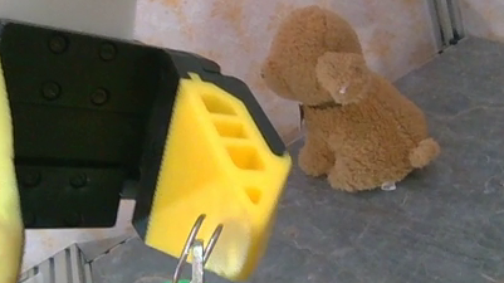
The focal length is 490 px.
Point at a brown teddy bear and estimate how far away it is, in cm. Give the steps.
Pixel: (368, 140)
Opposite edges: (276, 36), (396, 182)
Size in the image = sqrt((396 - 276)**2 + (182 - 36)**2) = 189 px
Real size ~ 22.5 cm
Distance from the camera = focal length * real size / size in the image = 490 * 22.5 / 189 = 58.3 cm
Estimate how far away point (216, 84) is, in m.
0.160
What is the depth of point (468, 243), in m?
0.491
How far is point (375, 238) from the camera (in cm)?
54.7
